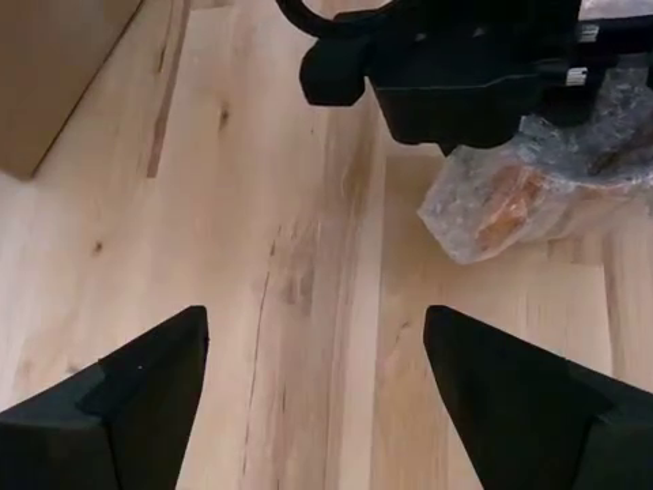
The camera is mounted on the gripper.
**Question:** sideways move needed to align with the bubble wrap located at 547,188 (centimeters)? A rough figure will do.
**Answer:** From here, 11 cm right.

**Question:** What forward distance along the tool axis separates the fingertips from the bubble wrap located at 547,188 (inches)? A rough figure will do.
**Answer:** Approximately 4 in.

